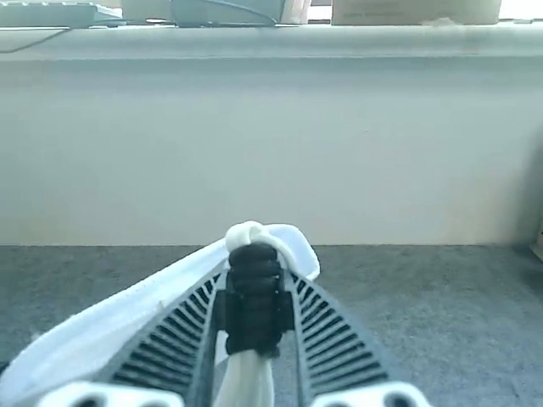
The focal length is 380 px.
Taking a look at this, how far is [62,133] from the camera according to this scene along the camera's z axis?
510mm

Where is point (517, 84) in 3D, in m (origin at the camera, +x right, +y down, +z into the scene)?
(0.304, -0.155, 0.497)

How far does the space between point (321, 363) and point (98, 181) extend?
528 mm

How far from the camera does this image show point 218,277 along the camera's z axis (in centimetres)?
12.2

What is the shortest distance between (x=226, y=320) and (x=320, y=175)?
441mm

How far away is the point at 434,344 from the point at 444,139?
0.910 feet

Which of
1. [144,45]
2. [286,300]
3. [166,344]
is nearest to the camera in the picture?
[166,344]

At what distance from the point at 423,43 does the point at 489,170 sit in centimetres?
20.4

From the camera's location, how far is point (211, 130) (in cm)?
51.2

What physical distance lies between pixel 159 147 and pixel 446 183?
16.03 inches

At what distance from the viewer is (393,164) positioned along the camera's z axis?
0.537m

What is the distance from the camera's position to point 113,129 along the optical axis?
1.672 ft

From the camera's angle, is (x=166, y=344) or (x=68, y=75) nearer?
(x=166, y=344)

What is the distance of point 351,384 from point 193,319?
0.137 feet

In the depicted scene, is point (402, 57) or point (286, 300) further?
point (402, 57)

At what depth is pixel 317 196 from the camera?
554 mm

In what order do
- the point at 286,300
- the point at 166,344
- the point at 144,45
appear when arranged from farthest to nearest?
the point at 144,45, the point at 286,300, the point at 166,344

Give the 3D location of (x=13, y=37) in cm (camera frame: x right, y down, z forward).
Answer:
(-33.0, -20.4, 46.6)

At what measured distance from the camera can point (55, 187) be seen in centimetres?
53.9

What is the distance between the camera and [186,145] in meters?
0.519

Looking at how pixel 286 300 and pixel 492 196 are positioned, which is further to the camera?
pixel 492 196

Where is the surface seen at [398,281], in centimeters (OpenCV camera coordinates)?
(14.7, 9.8, 48.7)

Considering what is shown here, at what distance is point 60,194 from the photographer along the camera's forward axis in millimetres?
543
